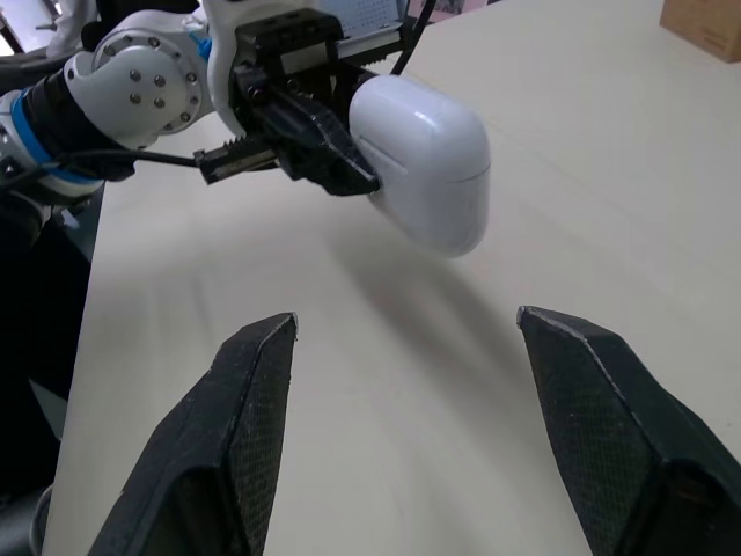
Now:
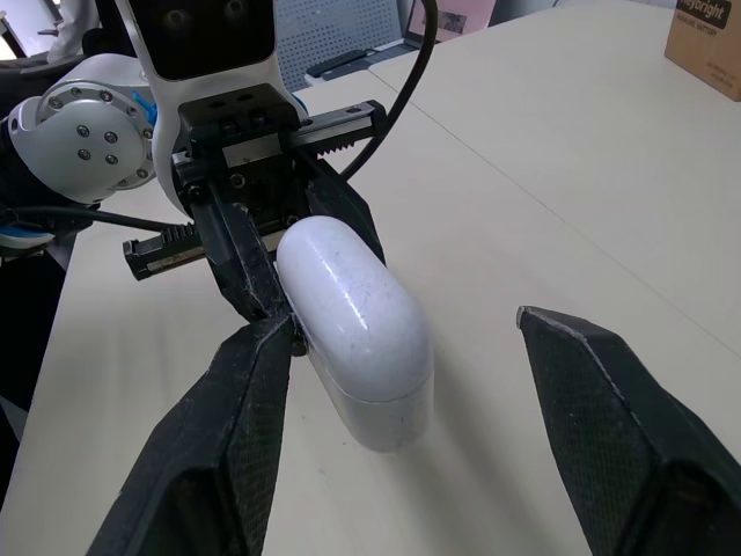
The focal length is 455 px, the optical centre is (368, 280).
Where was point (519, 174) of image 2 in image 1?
[525, 133]
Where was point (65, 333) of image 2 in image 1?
[107, 284]
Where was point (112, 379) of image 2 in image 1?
[157, 319]
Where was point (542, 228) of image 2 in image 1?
[548, 178]
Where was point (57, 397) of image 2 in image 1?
[107, 337]
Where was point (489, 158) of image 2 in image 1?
[496, 120]
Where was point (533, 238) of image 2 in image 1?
[540, 186]
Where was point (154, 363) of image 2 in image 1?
[195, 304]
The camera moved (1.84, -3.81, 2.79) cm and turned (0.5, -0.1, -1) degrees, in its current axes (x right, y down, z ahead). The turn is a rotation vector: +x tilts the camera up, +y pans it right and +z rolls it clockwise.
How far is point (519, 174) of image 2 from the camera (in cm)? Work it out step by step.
Match in image 1: (525, 133)
Lens distortion: small
Corrected for the turn = (525, 133) rotated by (-0.5, 0.1, 1) degrees = (528, 140)
Parallax in y = 140 - 174 = -34 px
Pixels from centre = 140 - 280 = -140 px
Depth = (focal length · move down - pixels from centre · move ahead) / parallax = (455 · (-3.81) - (-140) · 2.79) / (-34) = (-1733.55 - (-390.6)) / (-34) = -1342.95 / (-34) = 39.5 cm
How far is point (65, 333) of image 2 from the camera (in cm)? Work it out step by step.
Match in image 1: (107, 284)
Lens distortion: small
Corrected for the turn = (107, 284) rotated by (-0.5, 0.1, 1) degrees = (108, 283)
Parallax in y = 283 - 333 = -50 px
Pixels from centre = 283 - 280 = 3 px
Depth = (focal length · move down - pixels from centre · move ahead) / parallax = (455 · (-3.81) - 3 · 2.79) / (-50) = (-1733.55 - 8.37) / (-50) = -1741.92 / (-50) = 34.8 cm
